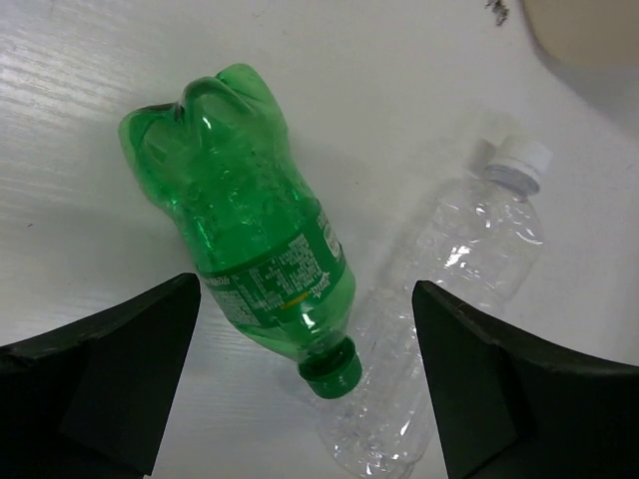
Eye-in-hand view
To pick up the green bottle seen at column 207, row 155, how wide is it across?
~5.4 cm.

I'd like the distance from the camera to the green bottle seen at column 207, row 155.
~13.7 cm.

